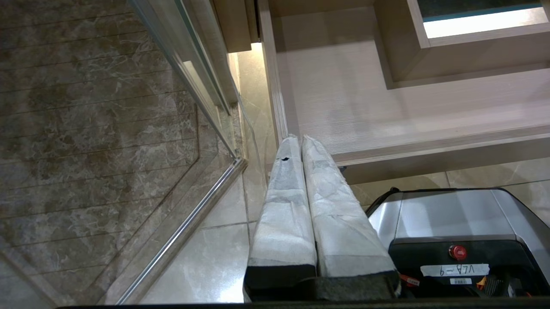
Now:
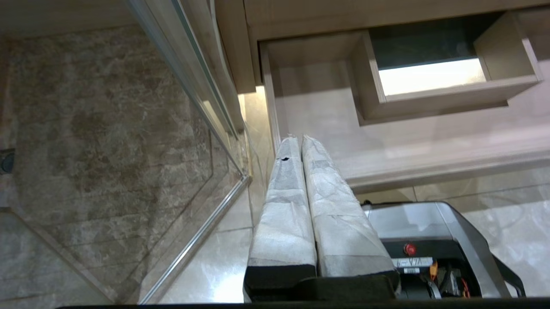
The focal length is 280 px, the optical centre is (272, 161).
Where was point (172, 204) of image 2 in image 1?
[148, 194]
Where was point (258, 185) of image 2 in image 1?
[255, 172]
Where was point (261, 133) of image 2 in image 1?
[258, 108]
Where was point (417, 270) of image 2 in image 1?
[469, 281]
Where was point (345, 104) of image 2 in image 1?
[368, 64]
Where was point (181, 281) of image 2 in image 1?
[159, 289]
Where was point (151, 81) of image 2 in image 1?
[126, 46]
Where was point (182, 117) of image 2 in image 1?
[163, 89]
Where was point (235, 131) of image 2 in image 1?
[226, 105]
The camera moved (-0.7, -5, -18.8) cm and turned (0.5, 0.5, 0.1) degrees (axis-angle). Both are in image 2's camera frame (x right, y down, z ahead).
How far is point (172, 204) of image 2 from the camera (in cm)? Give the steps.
Same point in image 1: (148, 194)
Lens distortion: small
With the camera's turn undone = (148, 194) rotated by (-0.5, -0.5, -0.1) degrees = (145, 197)
Disparity in x = 145 - 172 = -27 px
Pixels from centre = 145 - 272 = -127 px
Depth = (focal length * move right - pixels from centre * move ahead) / disparity = (280 * (-0.7) - (-127) * (-18.8)) / (-27) = (-196 - 2387.6) / (-27) = -2583.6 / (-27) = 95.7 cm
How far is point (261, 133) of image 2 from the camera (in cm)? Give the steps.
Same point in image 1: (258, 108)
Lens distortion: small
With the camera's turn undone = (258, 108) rotated by (-0.5, -0.5, -0.1) degrees = (255, 111)
Disparity in y = 111 - 133 = -22 px
Pixels from centre = 111 - 161 = -50 px
Depth = (focal length * move down - pixels from centre * move ahead) / disparity = (280 * (-5) - (-50) * (-18.8)) / (-22) = (-1400 - 940) / (-22) = -2340 / (-22) = 106.4 cm
